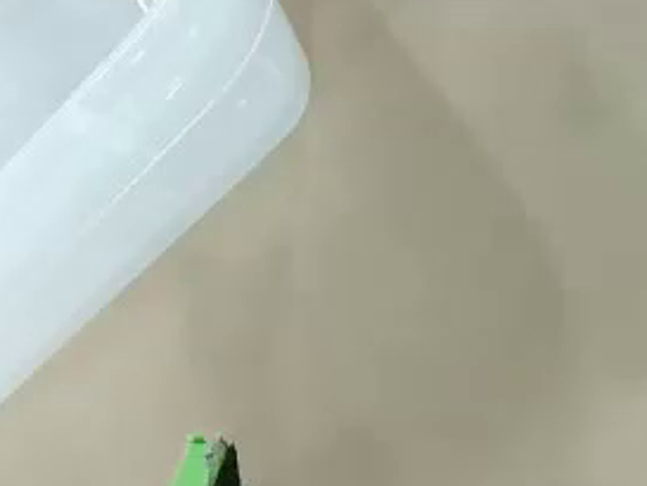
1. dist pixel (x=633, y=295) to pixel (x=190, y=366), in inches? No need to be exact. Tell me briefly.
Roughly 5 inches in a straight line.
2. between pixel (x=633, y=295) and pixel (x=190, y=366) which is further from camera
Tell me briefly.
Farther: pixel (x=190, y=366)
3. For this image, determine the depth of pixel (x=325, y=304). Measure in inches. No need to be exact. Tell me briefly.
Depth: 10 inches.
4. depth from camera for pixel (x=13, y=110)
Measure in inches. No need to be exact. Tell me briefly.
11 inches or so.
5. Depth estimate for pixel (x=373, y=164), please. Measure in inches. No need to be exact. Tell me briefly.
Around 10 inches.
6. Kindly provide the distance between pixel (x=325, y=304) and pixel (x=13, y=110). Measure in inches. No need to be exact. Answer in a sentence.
I'd say 5 inches.
